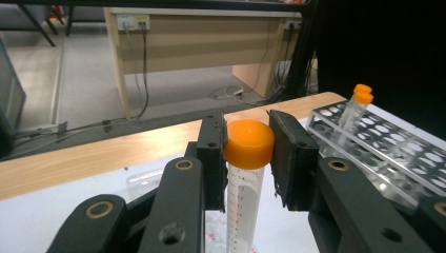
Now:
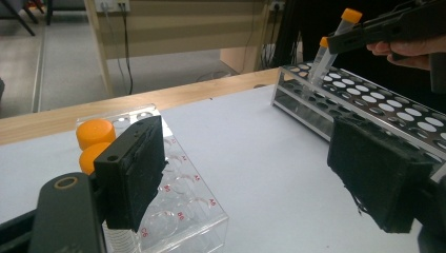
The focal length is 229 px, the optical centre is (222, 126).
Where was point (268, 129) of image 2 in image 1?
hidden
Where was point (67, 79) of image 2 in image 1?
[84, 90]
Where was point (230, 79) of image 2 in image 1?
[255, 111]
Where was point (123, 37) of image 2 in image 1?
[142, 53]
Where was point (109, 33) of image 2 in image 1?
[129, 49]
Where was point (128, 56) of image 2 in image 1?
[146, 71]
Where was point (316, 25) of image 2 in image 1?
[332, 46]
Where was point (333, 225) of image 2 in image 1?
out of view
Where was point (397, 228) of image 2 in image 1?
on the gripper
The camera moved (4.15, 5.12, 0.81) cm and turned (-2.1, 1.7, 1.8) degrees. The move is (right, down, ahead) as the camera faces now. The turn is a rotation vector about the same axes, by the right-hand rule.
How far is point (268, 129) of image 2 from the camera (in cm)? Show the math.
Same point in image 1: hidden, so can't triangulate
Depth by eye: about 35.8 cm
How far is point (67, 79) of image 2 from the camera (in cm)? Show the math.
Same point in image 1: (84, 90)
Lens distortion: small
Corrected for the turn = (84, 90) rotated by (2.1, -1.7, -1.8) degrees = (72, 85)
Disparity in y = 85 - 79 = 6 px, too small to triangulate
Depth by eye: about 182.3 cm
